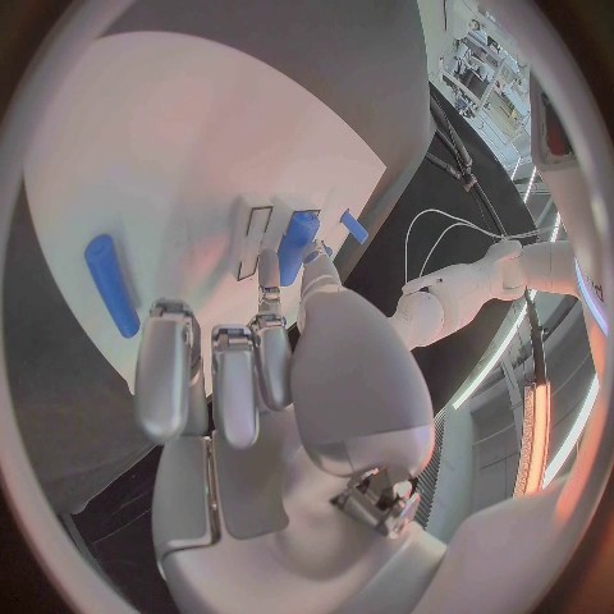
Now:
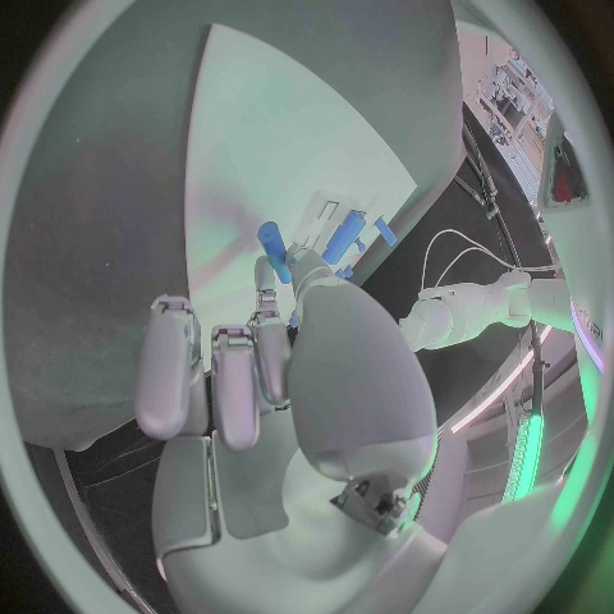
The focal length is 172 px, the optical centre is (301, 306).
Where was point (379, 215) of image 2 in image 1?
[344, 209]
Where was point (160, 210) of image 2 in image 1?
[41, 293]
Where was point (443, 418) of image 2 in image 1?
[443, 400]
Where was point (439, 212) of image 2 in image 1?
[413, 195]
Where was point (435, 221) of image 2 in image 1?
[411, 205]
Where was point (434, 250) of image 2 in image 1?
[414, 234]
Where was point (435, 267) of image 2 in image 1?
[417, 254]
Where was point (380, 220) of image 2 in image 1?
[346, 215]
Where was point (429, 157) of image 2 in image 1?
[395, 132]
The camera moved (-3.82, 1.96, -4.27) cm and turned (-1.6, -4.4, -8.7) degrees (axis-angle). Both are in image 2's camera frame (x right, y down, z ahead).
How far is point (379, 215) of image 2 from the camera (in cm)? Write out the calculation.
In image 1: (344, 209)
Lens distortion: too large to triangulate
Depth ≈ 26.9 cm
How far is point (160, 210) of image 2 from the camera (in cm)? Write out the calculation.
In image 1: (41, 293)
Lens distortion: too large to triangulate
Depth ≈ 7.3 cm
